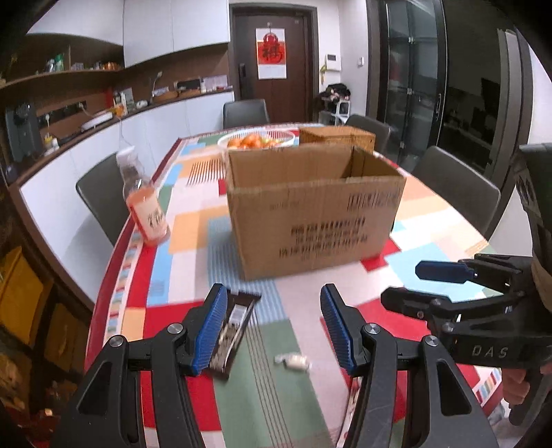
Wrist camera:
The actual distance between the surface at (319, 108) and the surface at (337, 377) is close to 101.3 in.
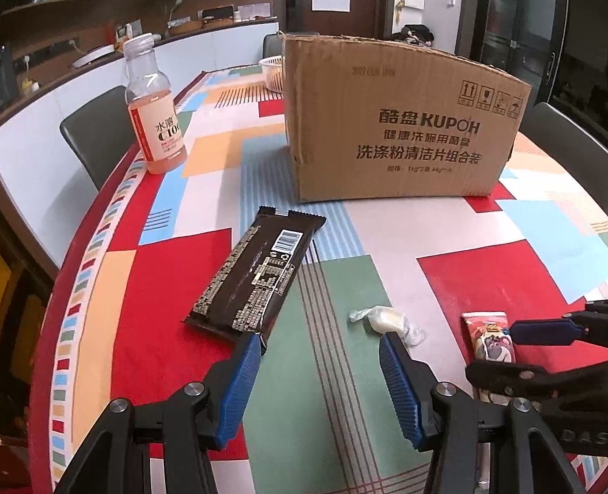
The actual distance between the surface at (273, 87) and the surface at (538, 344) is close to 25.4 in.
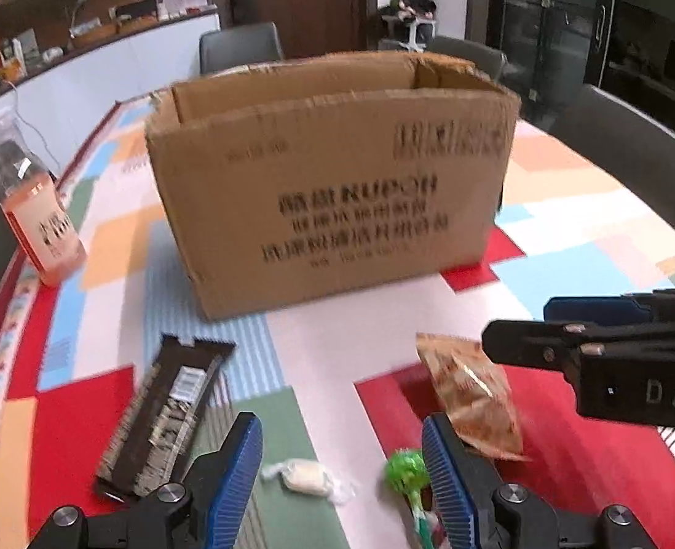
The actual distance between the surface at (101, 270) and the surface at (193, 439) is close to 9.2 in.
